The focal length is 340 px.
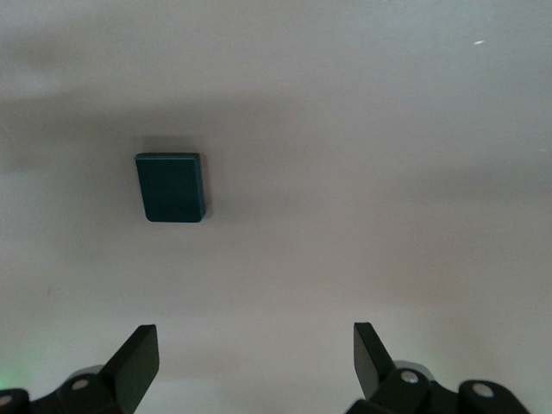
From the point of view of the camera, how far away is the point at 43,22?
0.34 meters

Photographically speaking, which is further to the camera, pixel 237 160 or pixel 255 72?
pixel 237 160

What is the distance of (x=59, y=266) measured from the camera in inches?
18.33

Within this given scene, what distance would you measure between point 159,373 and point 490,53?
61.9 centimetres

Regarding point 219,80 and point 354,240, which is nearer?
point 219,80

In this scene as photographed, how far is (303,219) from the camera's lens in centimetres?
40.7

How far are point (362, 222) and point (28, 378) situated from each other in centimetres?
62.4

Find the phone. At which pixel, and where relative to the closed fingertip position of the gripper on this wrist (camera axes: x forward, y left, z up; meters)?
(171, 188), offset (0.221, 0.112, 0.083)

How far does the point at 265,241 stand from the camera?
1.389 ft

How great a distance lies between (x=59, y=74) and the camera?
35.7cm

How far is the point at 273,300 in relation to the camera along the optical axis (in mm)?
462

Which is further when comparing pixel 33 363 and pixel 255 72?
pixel 33 363

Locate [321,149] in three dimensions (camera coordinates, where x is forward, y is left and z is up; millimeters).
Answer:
(370, -48, 65)

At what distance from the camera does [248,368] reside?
0.52m

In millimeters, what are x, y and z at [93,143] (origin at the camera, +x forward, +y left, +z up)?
(386, 215, 76)

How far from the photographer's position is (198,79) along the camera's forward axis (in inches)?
13.75

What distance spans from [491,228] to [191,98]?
375mm

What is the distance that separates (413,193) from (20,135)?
18.28 inches
